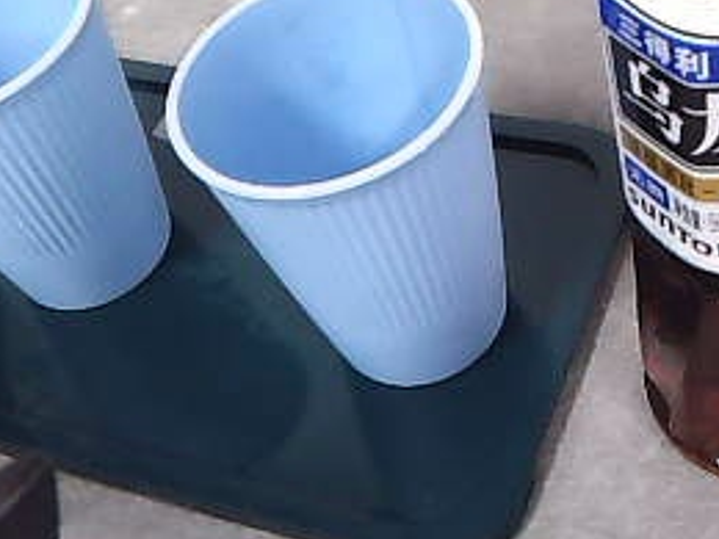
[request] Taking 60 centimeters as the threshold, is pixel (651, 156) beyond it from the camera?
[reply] No.
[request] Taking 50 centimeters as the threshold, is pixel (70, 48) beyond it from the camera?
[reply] No.
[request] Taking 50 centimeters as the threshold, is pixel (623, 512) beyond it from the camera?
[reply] No.
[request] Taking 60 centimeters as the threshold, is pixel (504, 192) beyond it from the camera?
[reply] No.
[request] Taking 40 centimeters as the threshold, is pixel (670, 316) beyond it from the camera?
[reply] No.
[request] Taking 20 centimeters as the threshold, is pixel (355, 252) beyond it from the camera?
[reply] Yes.
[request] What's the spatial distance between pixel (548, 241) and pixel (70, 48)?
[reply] 15.9 centimeters.
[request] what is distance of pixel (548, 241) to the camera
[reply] 40.0 centimeters.
